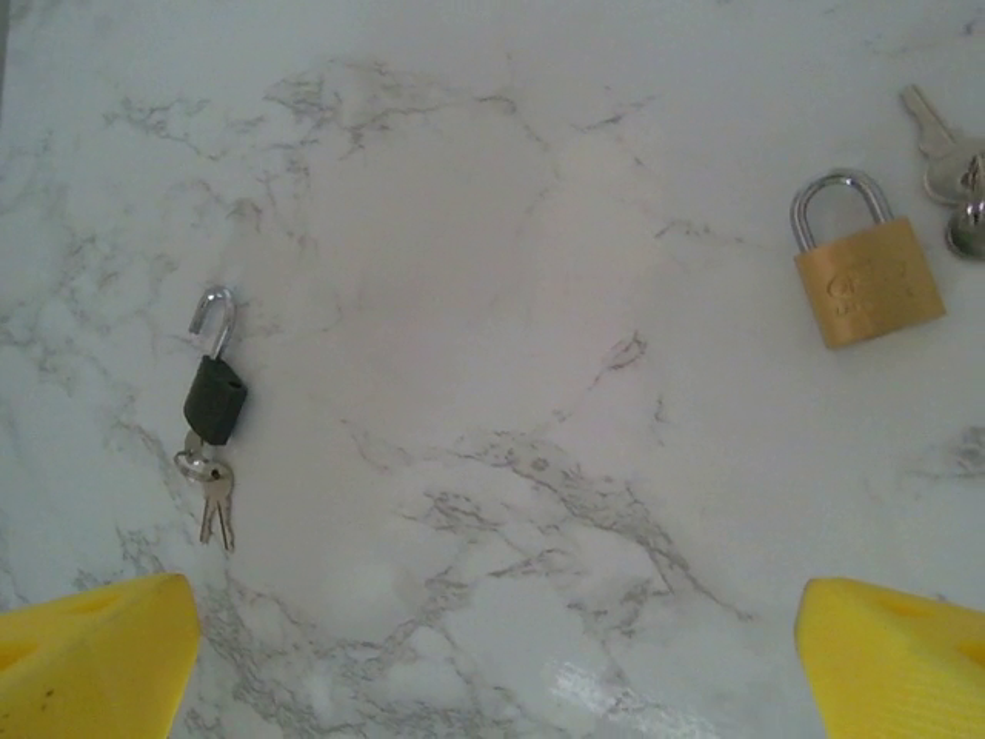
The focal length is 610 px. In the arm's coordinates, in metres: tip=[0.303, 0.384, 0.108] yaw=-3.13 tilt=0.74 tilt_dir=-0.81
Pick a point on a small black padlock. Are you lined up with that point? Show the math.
Small black padlock: at (216, 399)
Spot straight below the gripper: (669, 526)
Gap right in the picture ≈ -0.189 m
Gap up in the picture ≈ 0.039 m
Picture right, in the arm's axes = (cos(yaw), sin(yaw)) = (cos(-3.13), sin(-3.13)) = (-1.000, -0.012)
Picture up, in the arm's axes = (-sin(yaw), cos(yaw)) = (0.012, -1.000)
Move = gap right * picture right + gap up * picture up = -0.189 * (-1.000, -0.012) + 0.039 * (0.012, -1.000) = (0.189, -0.037) m
New position = tip + move = (0.303, 0.384) + (0.189, -0.037) = (0.492, 0.347) m
Length of the move = sqrt(0.189^2 + (-0.037)^2) = 0.193 m
Lined up (within 0.02 m)? 0.193 >= 0.02, so no
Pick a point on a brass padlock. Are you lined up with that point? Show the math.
Brass padlock: at (868, 279)
Spot straight below the gripper: (669, 526)
Gap right in the picture ≈ 0.051 m
Gap up in the picture ≈ 0.061 m
Picture right, in the arm's axes = (cos(yaw), sin(yaw)) = (cos(-3.13), sin(-3.13)) = (-1.000, -0.012)
Picture up, in the arm's axes = (-sin(yaw), cos(yaw)) = (0.012, -1.000)
Move = gap right * picture right + gap up * picture up = 0.051 * (-1.000, -0.012) + 0.061 * (0.012, -1.000) = (-0.050, -0.062) m
New position = tip + move = (0.303, 0.384) + (-0.050, -0.062) = (0.253, 0.322) m
Length of the move = sqrt((-0.050)^2 + (-0.062)^2) = 0.080 m
Lined up (within 0.02 m)? 0.080 >= 0.02, so no
